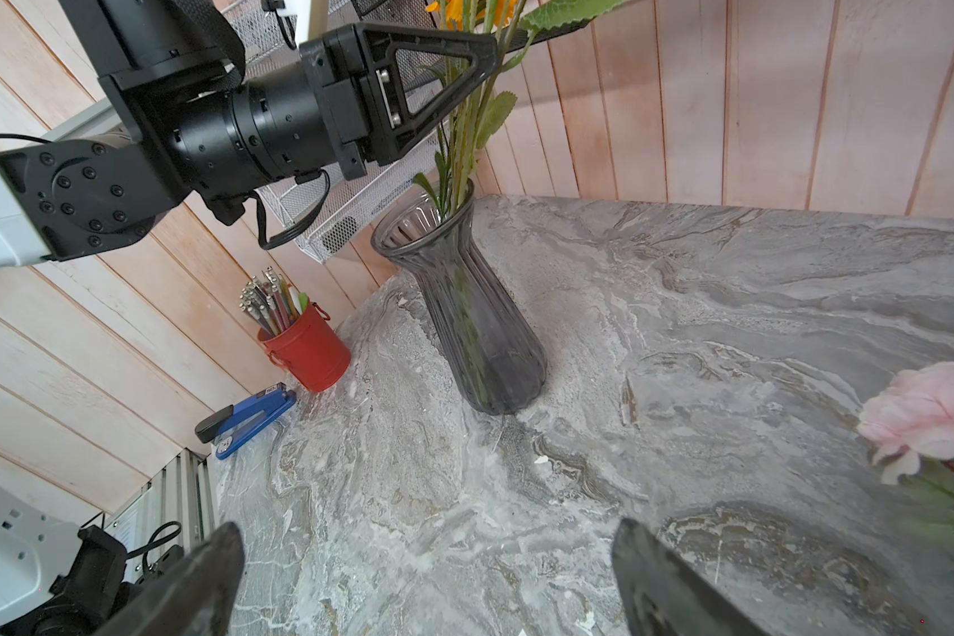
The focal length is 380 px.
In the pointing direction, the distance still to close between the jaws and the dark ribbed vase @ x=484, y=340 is 24 cm.
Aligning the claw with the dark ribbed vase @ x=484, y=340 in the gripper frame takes 5 cm to the right and 8 cm down.
